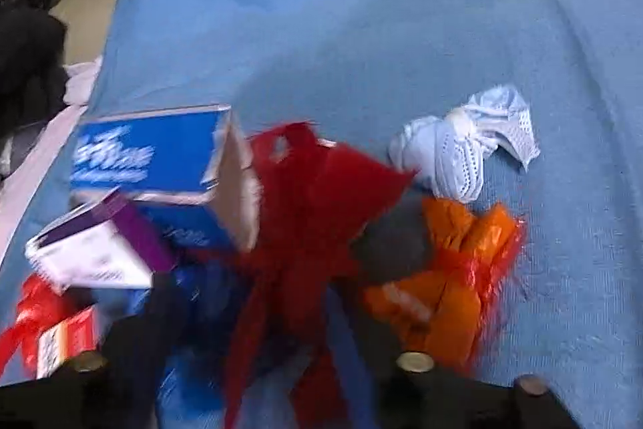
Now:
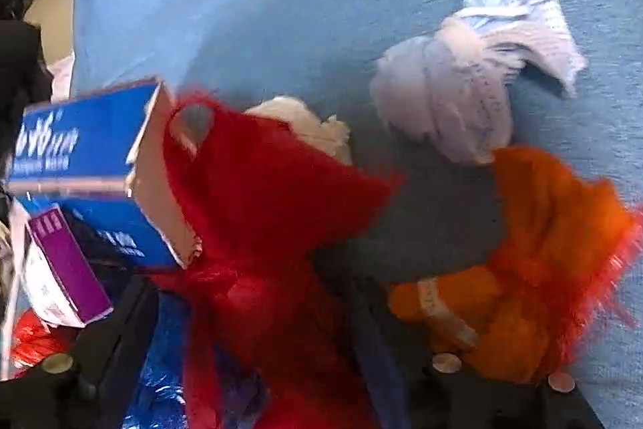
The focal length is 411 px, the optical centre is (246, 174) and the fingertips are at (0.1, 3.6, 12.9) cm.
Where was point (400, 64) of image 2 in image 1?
[418, 132]
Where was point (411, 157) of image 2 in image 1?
[415, 195]
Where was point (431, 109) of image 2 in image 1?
[434, 165]
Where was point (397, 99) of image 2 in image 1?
[411, 154]
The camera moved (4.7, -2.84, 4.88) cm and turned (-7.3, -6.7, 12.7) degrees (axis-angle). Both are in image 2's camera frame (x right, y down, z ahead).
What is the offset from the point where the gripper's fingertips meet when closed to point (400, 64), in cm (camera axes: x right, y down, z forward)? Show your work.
Same point in image 1: (418, 132)
Lens distortion: too large to triangulate
Depth by eye ≈ 11.7 cm
Right of the camera ≈ 4.7 cm
Down from the camera ≈ -3.4 cm
From the fingertips = (right, down, depth) − fingertips = (4.7, -3.4, 11.7) − (0.1, 3.6, 12.9) = (4.6, -7.0, -1.2) cm
Would the fingertips close on that exact spot? no
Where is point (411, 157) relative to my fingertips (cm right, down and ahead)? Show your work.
Same point in image 1: (415, 195)
Lens distortion: small
With the camera's turn undone = (415, 195) rotated by (7.3, 6.7, -12.7) degrees = (470, 97)
Disparity in y = 97 − 157 = -60 px
Pixels from centre = 97 − 174 = -77 px
Depth = (focal length × move down − pixels from centre × move ahead) / disparity = (411 × (-2.84) − (-77) × 4.88) / (-60) = (-1167.24 − (-375.76)) / (-60) = -791.48 / (-60) = 13.2 cm
Right of the camera ≈ 5.6 cm
Down from the camera ≈ -0.6 cm
From the fingertips = (right, down, depth) − fingertips = (5.6, -0.6, 13.2) − (0.1, 3.6, 12.9) = (5.5, -4.2, 0.3) cm
Would the fingertips close on that exact spot? no
